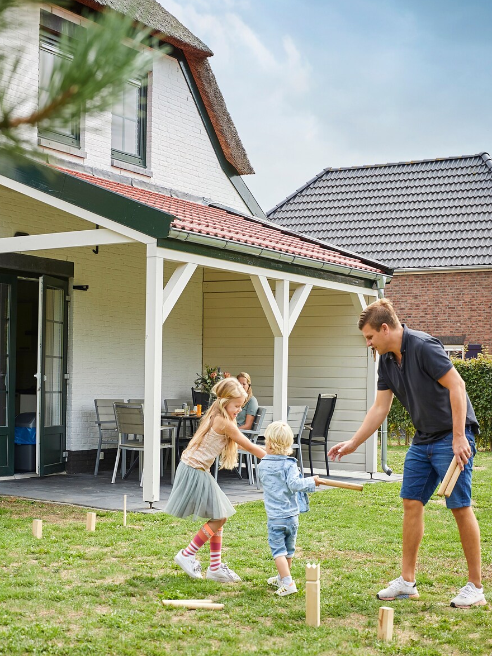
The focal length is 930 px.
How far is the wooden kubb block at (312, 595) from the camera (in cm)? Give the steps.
Edge pixels: (312, 563), (313, 626)
Physical size ~ 36.7 cm
Size in pixels = sqrt((313 - 312)**2 + (626 - 563)**2) = 63 px
Depth = focal length * physical size / size in pixels = 930 * 36.7 / 63 = 541.8 cm
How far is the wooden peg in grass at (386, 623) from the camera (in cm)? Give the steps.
Edge pixels: (386, 605), (385, 641)
Physical size ~ 19.9 cm
Size in pixels = sqrt((386 - 385)**2 + (641 - 605)**2) = 36 px
Depth = focal length * physical size / size in pixels = 930 * 19.9 / 36 = 514.1 cm
